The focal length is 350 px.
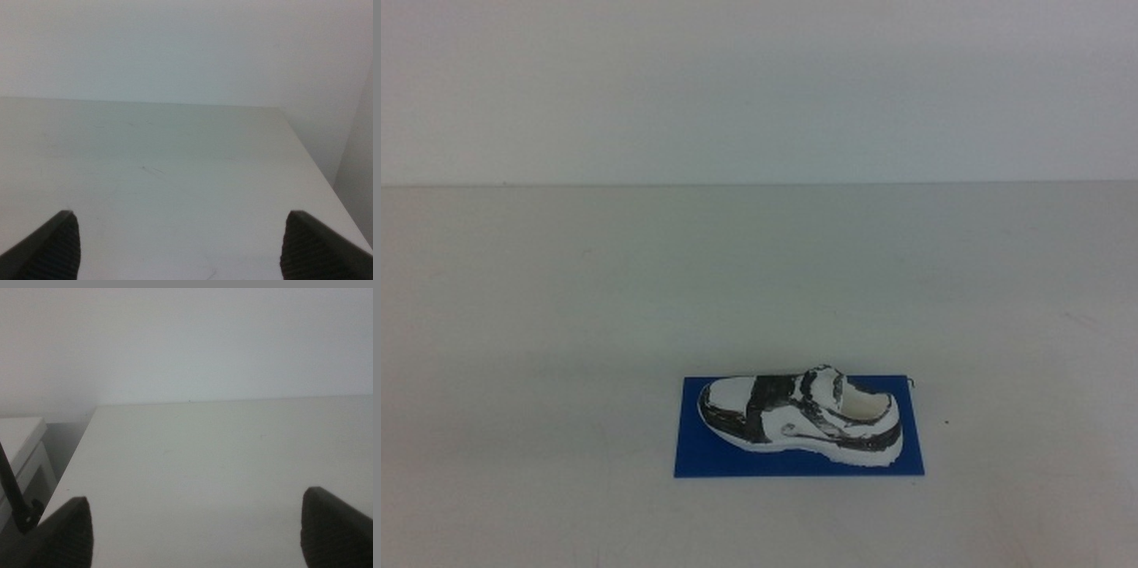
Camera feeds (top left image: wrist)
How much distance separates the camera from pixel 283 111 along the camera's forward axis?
68.5cm

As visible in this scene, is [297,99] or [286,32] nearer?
[286,32]

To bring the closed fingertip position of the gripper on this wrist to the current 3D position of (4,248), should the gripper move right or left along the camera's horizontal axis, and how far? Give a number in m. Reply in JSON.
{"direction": "left", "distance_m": 0.169}

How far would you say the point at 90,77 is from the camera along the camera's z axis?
2.059 ft

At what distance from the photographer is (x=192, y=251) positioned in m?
0.338

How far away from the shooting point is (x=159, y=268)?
0.316 meters

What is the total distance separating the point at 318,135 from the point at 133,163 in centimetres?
41.2

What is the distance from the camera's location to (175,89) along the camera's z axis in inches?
25.60

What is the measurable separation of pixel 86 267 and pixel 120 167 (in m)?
0.164

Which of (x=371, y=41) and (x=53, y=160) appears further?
(x=371, y=41)

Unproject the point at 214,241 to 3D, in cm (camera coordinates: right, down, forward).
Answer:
(2.8, 10.0, 35.1)

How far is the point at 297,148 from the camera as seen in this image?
54.2 centimetres

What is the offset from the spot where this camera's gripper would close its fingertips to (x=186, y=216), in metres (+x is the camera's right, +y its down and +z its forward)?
(0.001, 0.051, 0.262)

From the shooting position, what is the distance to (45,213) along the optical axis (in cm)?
36.6

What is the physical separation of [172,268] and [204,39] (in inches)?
16.27

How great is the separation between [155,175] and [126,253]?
13.3 cm

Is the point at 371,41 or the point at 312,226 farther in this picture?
the point at 371,41

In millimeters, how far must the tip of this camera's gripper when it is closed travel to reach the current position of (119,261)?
223

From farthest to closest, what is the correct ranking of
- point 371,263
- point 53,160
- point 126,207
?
point 53,160 > point 126,207 > point 371,263

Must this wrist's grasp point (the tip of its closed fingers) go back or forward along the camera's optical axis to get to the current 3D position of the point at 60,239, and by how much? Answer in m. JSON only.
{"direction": "back", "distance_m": 0.022}

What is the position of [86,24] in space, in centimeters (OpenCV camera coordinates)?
(-16.8, -19.4, 58.4)

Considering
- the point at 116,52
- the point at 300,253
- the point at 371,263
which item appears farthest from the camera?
the point at 116,52

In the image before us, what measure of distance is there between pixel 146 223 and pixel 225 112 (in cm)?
32.8

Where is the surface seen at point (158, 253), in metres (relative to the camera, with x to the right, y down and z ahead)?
(-0.027, 0.106, 0.331)

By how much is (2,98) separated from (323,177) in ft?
1.800

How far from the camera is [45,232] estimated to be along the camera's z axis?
0.309ft

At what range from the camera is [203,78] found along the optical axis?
64.4cm
